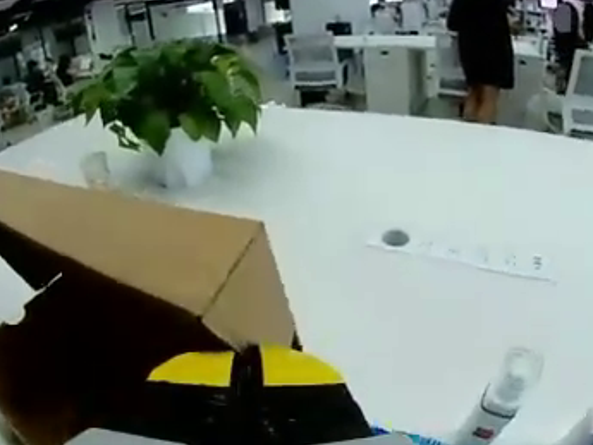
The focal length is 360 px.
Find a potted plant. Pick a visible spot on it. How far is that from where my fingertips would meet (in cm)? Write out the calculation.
Where the fingertips would meet: pixel (272, 322), depth ≈ 12.8 cm
Potted plant: pixel (167, 98), depth ≈ 63.6 cm
Forward = object depth - fingertip depth = 63.6 - 12.8 = 50.8 cm
Right of the fingertips ≈ -14.6 cm
Down from the fingertips ≈ -19.2 cm
Distance = sqrt(forward^2 + right^2 + down^2) = sqrt(50.8^2 + (-14.6)^2 + (-19.2)^2) = 56.2 cm
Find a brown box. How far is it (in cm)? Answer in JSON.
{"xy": [164, 282], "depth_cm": 9.8}
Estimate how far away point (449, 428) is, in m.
0.215
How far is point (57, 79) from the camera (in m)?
5.648
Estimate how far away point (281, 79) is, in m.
4.577
